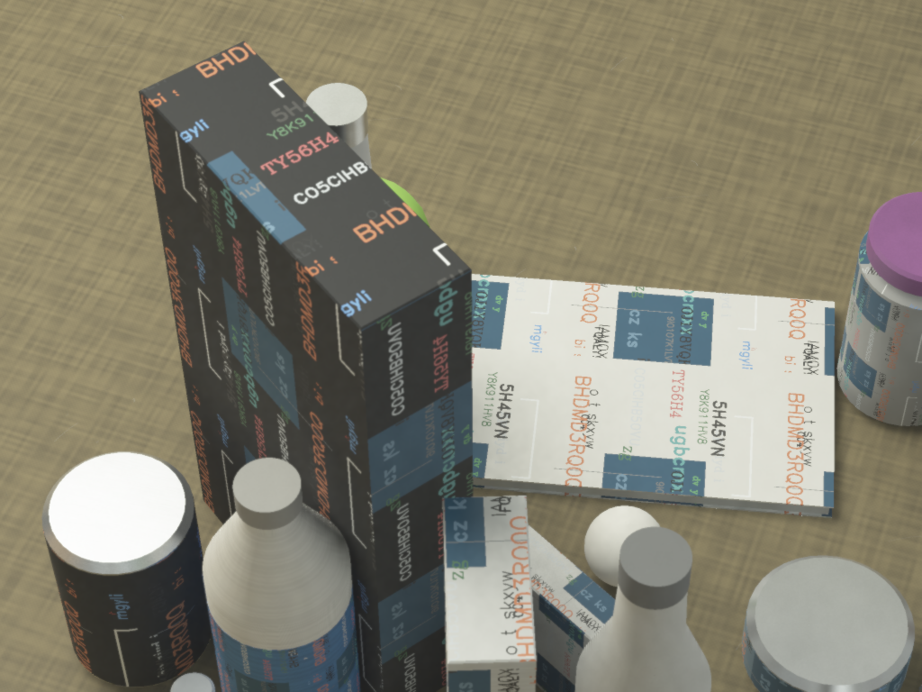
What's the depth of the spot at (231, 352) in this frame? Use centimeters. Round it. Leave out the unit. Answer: 107
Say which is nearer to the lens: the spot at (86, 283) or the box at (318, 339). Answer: box at (318, 339)
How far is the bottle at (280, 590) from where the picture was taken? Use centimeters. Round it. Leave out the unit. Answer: 101
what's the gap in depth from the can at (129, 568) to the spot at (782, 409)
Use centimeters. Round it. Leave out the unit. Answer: 18
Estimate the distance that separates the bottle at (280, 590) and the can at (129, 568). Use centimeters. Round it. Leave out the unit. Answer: 10
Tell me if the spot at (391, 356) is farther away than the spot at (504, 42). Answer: No
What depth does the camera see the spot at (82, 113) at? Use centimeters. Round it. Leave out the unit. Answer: 143
